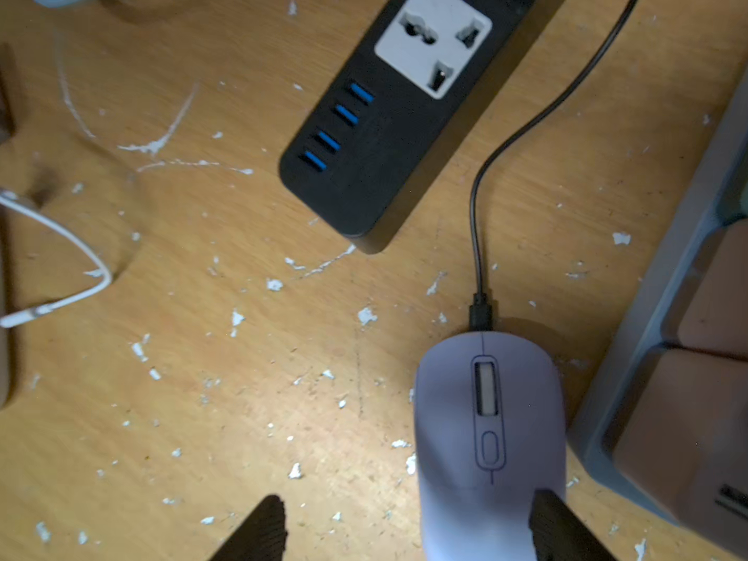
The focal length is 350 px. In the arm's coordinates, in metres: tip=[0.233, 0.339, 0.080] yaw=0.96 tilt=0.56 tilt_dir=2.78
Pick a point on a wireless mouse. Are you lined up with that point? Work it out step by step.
Wireless mouse: at (489, 406)
Going straight down, the gripper lands at: (428, 466)
Offset right in the image ≈ 0.022 m
Offset up in the image ≈ 0.020 m
Image right, in the arm's axes = (cos(yaw), sin(yaw)) = (cos(0.96), sin(0.96)) = (0.574, 0.819)
Image up, in the arm's axes = (-sin(yaw), cos(yaw)) = (-0.819, 0.574)
Move = offset right × image right + offset up × image up = 0.022 × (0.574, 0.819) + 0.020 × (-0.819, 0.574) = (-0.004, 0.029) m
Goal = tip + move = (0.233, 0.339) + (-0.004, 0.029) = (0.229, 0.368) m
Length of the move = √((-0.004)² + 0.029²) = 0.029 m
Lined up (within 0.02 m)? 0.029 ≥ 0.02, so no
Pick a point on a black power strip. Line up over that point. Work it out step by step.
Black power strip: at (391, 120)
Going straight down, the gripper lands at: (428, 466)
Offset right in the image ≈ -0.014 m
Offset up in the image ≈ 0.123 m
Image right, in the arm's axes = (cos(yaw), sin(yaw)) = (cos(0.96), sin(0.96)) = (0.574, 0.819)
Image up, in the arm's axes = (-sin(yaw), cos(yaw)) = (-0.819, 0.574)
Move = offset right × image right + offset up × image up = -0.014 × (0.574, 0.819) + 0.123 × (-0.819, 0.574) = (-0.109, 0.059) m
Goal = tip + move = (0.233, 0.339) + (-0.109, 0.059) = (0.124, 0.398) m
Length of the move = √((-0.109)² + 0.059²) = 0.124 m
Already lined up (within 0.02 m)? 0.124 ≥ 0.02, so no
